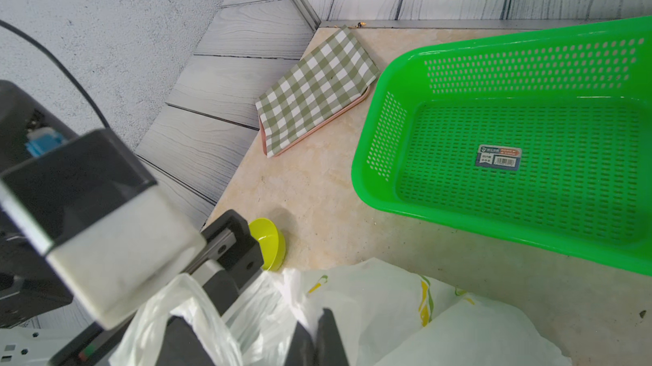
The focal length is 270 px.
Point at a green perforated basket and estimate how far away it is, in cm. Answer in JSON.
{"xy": [396, 120], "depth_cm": 48.4}
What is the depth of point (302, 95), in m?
0.69
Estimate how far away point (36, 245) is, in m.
0.07
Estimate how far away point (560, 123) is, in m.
0.38
